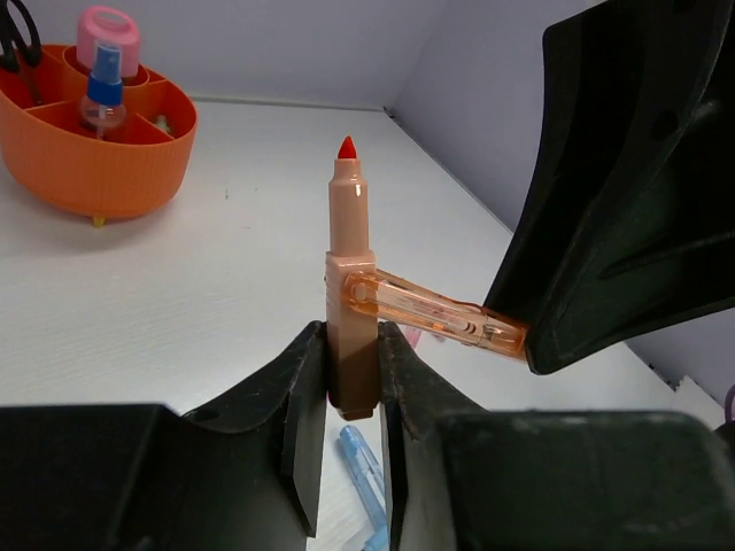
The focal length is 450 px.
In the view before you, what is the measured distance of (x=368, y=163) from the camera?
71.2 cm

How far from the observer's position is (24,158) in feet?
1.125

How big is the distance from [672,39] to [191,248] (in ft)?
1.309

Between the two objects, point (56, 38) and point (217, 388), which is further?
point (56, 38)

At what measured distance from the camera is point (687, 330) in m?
0.674

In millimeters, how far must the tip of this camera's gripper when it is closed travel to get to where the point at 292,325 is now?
280

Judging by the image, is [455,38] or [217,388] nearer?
[217,388]

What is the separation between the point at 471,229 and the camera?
2.351 ft

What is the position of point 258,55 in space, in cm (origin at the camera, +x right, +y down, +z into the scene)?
(-16.5, -33.5, 66.0)

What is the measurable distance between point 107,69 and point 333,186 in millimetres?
293

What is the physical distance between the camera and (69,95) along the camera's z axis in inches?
13.92

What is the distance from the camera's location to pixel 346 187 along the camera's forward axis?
0.121m

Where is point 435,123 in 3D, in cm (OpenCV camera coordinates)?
(12.9, -31.5, 89.0)

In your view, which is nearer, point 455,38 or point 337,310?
point 337,310

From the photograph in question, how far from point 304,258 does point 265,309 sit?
0.302 ft

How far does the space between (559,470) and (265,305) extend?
406 millimetres

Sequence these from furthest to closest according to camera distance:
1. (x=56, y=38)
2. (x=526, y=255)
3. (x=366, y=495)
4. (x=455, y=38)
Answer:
(x=455, y=38) → (x=56, y=38) → (x=366, y=495) → (x=526, y=255)

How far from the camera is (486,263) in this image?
0.662 meters

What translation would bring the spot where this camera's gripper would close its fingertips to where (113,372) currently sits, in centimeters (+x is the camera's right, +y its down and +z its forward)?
(-17.7, 4.8, 16.7)

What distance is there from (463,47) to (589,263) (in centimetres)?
80.3

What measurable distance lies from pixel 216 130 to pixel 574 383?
0.562m

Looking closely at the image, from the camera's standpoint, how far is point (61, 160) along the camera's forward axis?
0.338m

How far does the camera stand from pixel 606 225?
0.136 m

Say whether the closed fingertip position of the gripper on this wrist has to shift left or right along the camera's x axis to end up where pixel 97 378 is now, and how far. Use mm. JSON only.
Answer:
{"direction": "left", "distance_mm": 184}

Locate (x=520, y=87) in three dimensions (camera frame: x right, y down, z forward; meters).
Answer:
(0.256, -0.331, 0.760)

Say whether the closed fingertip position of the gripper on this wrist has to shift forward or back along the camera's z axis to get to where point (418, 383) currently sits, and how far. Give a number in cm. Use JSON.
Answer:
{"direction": "back", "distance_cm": 5.9}

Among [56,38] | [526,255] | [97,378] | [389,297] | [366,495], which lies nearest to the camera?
[389,297]
